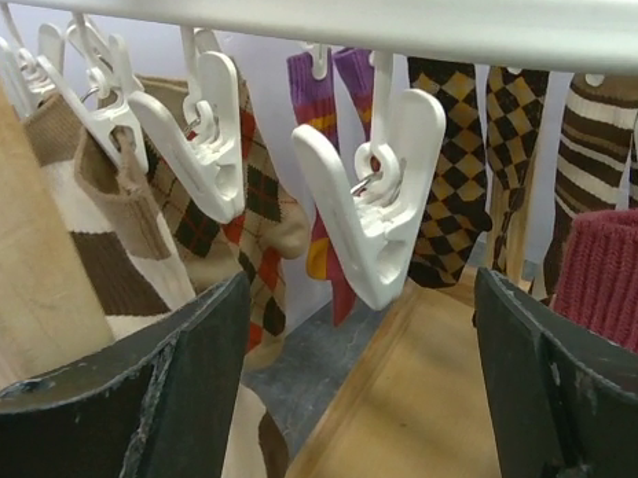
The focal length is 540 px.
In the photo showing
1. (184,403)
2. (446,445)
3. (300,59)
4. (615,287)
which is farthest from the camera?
(446,445)

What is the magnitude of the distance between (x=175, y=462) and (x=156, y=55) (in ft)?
1.561

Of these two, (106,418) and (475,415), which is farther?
(475,415)

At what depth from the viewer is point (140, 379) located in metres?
0.082

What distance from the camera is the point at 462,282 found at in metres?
0.735

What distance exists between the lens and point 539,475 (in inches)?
3.66

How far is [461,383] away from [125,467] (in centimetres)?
61.4

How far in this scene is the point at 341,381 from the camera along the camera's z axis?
2.203ft

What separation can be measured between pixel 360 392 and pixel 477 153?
306 mm

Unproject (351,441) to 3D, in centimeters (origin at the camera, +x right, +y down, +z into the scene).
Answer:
(3.6, 22.2, 59.6)

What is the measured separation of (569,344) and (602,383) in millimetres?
20

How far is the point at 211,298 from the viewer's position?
4.85 inches

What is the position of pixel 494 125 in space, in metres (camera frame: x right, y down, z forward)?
(0.165, -0.107, 0.492)

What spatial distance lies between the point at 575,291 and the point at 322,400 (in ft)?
1.620

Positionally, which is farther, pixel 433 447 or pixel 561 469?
pixel 433 447

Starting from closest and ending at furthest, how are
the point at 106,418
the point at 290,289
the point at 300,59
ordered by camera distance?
the point at 106,418, the point at 300,59, the point at 290,289

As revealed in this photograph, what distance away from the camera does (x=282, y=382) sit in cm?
68.1

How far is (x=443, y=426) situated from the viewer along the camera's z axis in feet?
1.966

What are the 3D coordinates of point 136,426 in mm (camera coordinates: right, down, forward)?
(-26, 27, 80)

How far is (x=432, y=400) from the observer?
2.059ft

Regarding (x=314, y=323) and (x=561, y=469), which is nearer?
(x=561, y=469)

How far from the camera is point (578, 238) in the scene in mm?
191

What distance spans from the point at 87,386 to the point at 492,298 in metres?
0.088
